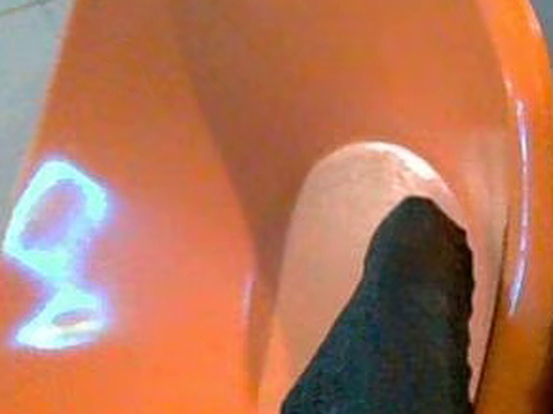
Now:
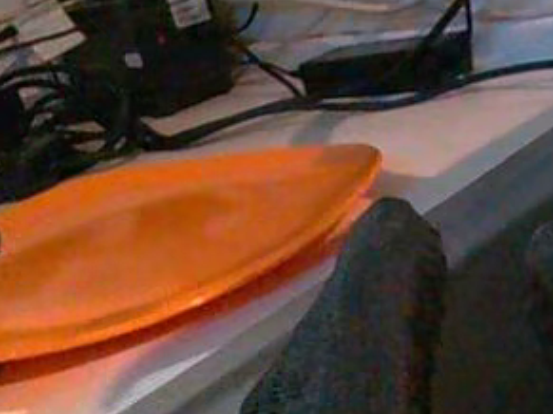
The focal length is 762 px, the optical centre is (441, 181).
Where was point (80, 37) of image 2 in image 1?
hidden
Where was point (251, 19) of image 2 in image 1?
hidden
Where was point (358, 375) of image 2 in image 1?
on the gripper
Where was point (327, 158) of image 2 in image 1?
hidden
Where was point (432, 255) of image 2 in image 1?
on the gripper
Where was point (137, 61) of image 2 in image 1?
hidden
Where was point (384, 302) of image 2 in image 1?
on the gripper
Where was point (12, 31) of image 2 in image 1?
hidden
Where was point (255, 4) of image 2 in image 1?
hidden
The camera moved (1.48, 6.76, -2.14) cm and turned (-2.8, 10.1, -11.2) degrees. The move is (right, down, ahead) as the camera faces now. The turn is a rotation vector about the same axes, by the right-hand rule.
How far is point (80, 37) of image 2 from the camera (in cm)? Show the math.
In image 1: hidden, so can't triangulate
Depth by eye ~ 69.8 cm
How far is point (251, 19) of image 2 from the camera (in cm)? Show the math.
In image 1: hidden, so can't triangulate
Depth by eye ~ 72.3 cm
